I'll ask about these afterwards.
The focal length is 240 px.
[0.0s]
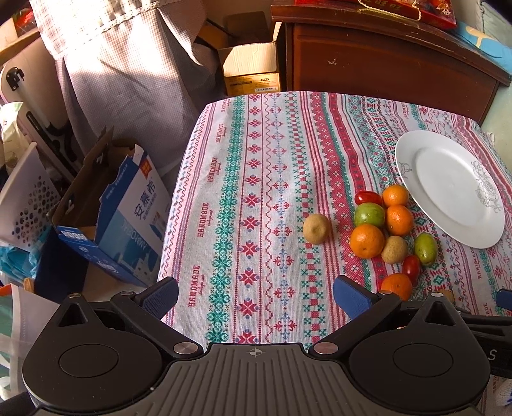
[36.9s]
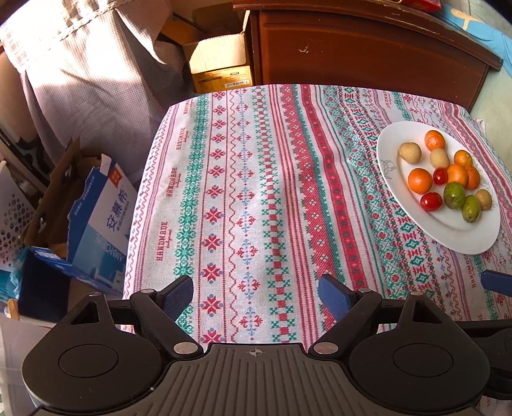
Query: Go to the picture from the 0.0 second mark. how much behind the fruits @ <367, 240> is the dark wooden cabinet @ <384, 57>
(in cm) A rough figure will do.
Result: 8 cm, approximately.
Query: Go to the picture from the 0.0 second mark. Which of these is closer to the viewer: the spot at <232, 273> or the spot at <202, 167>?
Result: Looks like the spot at <232, 273>.
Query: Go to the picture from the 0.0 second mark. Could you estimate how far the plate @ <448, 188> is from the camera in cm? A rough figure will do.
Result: The plate @ <448, 188> sits about 24 cm away.
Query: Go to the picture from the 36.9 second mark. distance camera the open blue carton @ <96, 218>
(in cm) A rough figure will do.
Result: About 37 cm.
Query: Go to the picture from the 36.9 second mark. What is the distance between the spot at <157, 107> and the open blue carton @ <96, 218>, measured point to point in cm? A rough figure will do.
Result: 25 cm or so.
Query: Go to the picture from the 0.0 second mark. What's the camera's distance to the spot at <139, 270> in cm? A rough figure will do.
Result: Maybe 48 cm.
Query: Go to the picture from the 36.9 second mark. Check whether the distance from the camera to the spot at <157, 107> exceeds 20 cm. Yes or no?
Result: Yes.
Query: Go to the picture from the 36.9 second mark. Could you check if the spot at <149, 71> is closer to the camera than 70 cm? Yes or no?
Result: Yes.
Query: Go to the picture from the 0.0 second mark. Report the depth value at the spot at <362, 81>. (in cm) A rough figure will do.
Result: Estimated at 33 cm.
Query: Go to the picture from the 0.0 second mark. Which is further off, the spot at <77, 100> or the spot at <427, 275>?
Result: I'd go with the spot at <77, 100>.
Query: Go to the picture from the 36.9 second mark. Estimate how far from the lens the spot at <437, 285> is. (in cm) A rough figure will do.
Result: Depth: 18 cm.
